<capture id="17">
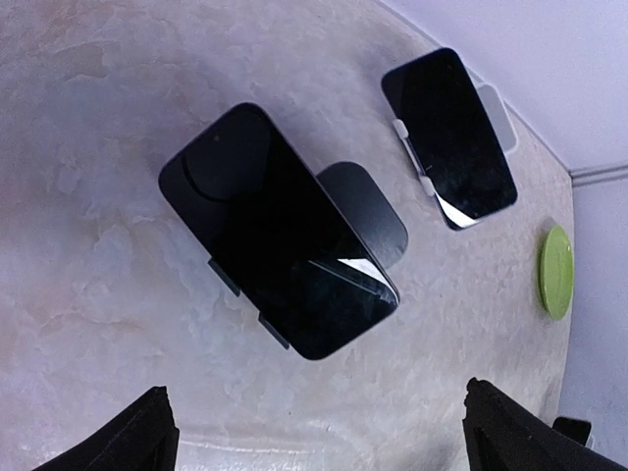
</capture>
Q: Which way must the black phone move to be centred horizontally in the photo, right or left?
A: Left
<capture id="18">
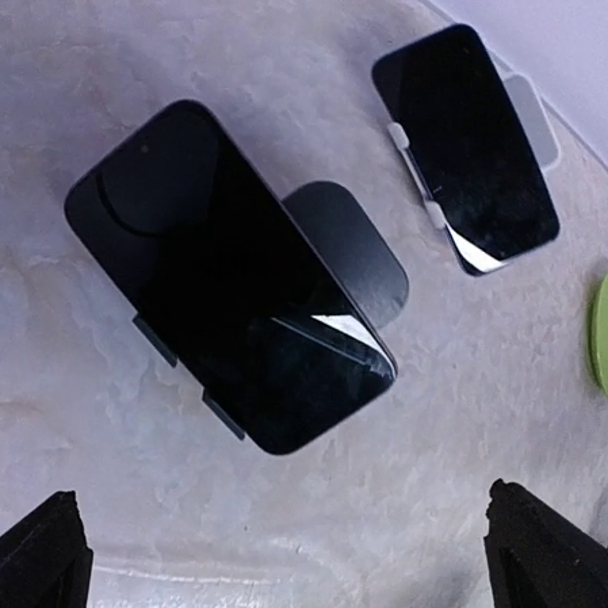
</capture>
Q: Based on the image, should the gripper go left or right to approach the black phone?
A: Right
